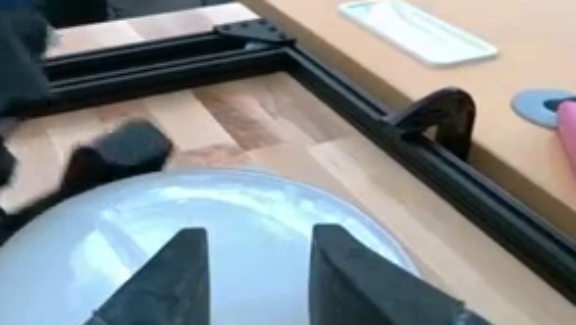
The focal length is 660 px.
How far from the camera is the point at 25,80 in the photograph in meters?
0.15

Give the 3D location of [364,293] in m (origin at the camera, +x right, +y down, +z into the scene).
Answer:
(0.009, 0.015, 0.082)

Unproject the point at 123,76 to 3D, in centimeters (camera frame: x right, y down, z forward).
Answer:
(-14.0, -7.3, 54.9)

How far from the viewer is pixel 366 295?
8.1cm

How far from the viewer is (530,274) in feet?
1.32

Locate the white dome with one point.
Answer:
[52,291]

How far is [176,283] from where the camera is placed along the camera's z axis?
8.2 centimetres

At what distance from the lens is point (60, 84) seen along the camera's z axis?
20.84 inches

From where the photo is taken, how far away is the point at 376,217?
1.444ft

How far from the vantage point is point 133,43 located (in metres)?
0.60

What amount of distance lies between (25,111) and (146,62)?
450 millimetres

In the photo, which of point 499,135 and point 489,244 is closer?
point 489,244

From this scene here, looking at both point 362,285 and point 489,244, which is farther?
point 489,244

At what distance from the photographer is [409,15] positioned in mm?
759

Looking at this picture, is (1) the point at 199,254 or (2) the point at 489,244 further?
(2) the point at 489,244

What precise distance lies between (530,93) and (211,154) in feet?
0.97

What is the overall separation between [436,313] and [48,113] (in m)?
0.49

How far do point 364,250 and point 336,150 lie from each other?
0.41 meters
